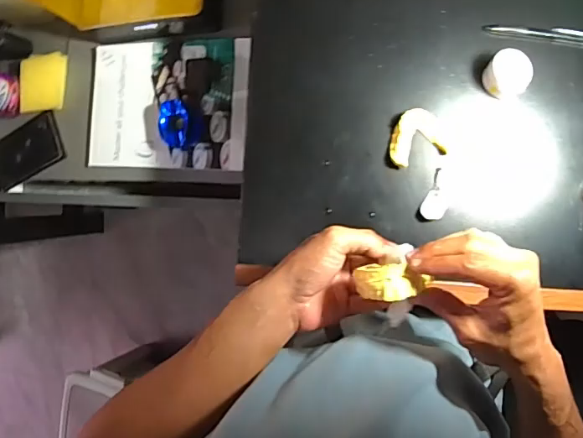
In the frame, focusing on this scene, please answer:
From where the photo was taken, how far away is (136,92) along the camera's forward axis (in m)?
0.798

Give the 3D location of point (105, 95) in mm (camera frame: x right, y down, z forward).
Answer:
(-310, -210, 809)

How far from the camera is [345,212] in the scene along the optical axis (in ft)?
1.892

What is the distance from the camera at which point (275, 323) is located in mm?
425

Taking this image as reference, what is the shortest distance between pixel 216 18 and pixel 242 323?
55.1 cm

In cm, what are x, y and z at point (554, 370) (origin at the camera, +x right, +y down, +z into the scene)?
(21.9, 12.0, 37.0)

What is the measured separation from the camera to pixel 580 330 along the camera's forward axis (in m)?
0.952

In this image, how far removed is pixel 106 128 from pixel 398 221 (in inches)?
20.26

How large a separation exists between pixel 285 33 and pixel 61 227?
108.8 cm

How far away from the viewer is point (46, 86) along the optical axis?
816 millimetres

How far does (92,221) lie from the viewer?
1442 millimetres

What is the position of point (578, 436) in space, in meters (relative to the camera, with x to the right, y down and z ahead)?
(0.249, 0.179, 0.358)

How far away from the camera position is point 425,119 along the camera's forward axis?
0.550 m

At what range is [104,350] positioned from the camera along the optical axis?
145.5cm

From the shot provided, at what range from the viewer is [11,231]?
1.400 meters

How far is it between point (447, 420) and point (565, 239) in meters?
0.288

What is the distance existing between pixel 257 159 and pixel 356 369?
0.933 ft
